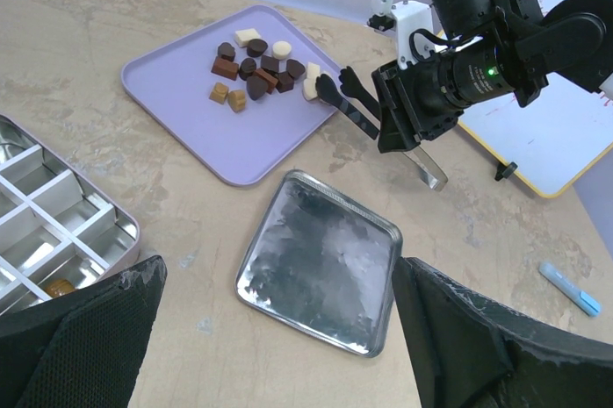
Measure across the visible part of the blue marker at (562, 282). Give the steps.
True span ≈ 11.7 cm
Endpoints: (540, 264), (598, 313)
Apparent span = √((598 - 540)² + (313 - 264)²) = 76 px
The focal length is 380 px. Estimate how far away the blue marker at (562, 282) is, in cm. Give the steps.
Depth = focal length × true span / apparent span = 380 × 11.7 / 76 = 58.5 cm
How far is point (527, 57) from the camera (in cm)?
29.9
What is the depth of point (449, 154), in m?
0.657
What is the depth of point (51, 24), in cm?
46.0
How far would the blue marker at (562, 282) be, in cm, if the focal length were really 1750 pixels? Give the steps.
Depth = focal length × true span / apparent span = 1750 × 11.7 / 76 = 269.4 cm
